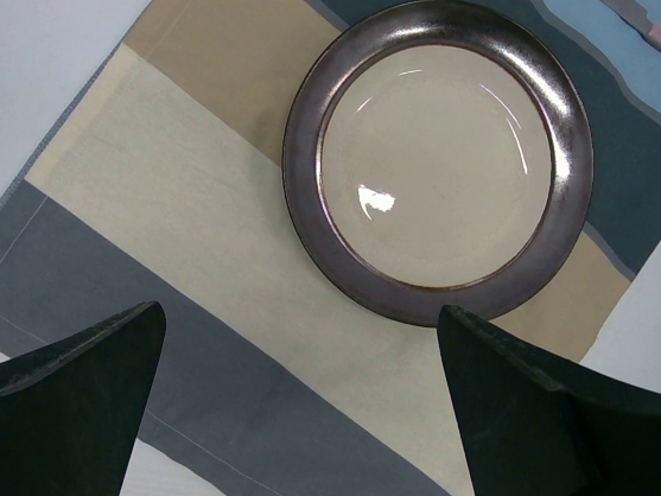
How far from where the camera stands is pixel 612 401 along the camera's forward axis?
2.82 inches

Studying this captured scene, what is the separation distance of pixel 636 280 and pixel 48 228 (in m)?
0.44

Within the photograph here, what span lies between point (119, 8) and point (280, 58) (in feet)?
0.36

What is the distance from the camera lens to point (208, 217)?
1.032 feet

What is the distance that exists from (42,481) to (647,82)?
45.1cm

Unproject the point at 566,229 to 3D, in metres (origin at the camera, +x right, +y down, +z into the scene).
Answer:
(0.170, -0.013, 0.337)

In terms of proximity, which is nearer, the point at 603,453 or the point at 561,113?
the point at 603,453

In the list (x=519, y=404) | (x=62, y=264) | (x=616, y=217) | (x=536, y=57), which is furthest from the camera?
(x=616, y=217)

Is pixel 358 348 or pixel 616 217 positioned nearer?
pixel 358 348

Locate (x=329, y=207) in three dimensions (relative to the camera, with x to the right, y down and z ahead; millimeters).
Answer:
(-1, -28, 319)

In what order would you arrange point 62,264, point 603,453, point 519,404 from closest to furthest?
point 603,453
point 519,404
point 62,264

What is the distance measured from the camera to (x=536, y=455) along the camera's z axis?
8.3 cm

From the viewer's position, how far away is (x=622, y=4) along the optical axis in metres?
0.37

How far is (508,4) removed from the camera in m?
0.35

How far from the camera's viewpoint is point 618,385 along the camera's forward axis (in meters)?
0.08

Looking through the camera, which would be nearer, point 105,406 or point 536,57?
point 105,406

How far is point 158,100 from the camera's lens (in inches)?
12.13

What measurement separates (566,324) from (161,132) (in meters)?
0.33

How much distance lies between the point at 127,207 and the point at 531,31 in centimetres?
31.9

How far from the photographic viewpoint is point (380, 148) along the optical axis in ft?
1.07

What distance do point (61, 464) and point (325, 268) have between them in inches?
8.94

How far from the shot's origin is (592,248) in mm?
358

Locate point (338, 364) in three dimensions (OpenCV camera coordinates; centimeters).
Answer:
(0.6, 8.4, 33.0)
